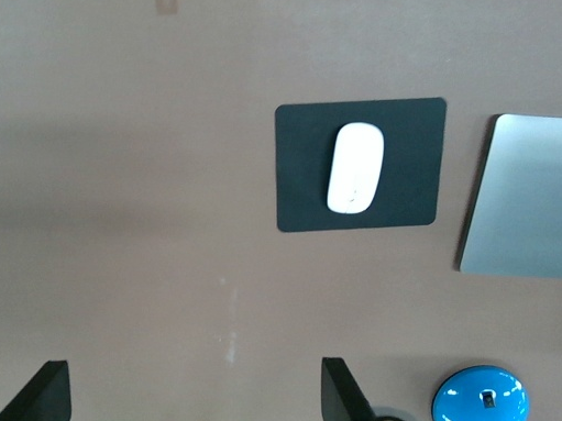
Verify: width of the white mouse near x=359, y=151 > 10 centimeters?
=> no
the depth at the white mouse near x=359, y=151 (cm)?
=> 50.6 centimeters
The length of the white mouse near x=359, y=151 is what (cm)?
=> 11.3 centimeters
